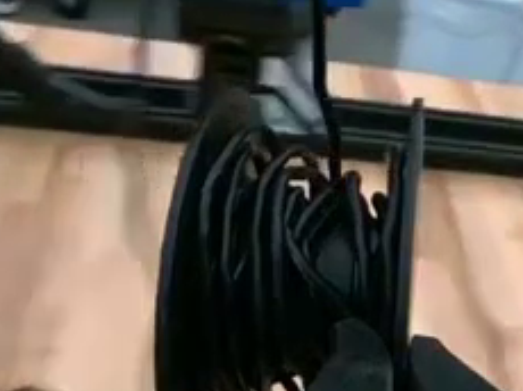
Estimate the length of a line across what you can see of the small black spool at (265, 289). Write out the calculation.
True span ≈ 4.2 cm
Endpoints: (160, 281), (407, 301)
Span in the image = sqrt((407 - 160)^2 + (301 - 281)^2) = 248 px
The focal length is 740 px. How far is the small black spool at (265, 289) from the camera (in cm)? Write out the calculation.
Depth = focal length * true span / span in the image = 740 * 4.2 / 248 = 12.5 cm
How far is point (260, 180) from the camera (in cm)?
13.7
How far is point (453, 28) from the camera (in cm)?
167.0
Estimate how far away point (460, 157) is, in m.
0.641
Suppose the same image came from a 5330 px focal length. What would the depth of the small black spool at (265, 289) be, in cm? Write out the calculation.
Depth = focal length * true span / span in the image = 5330 * 4.2 / 248 = 90.3 cm
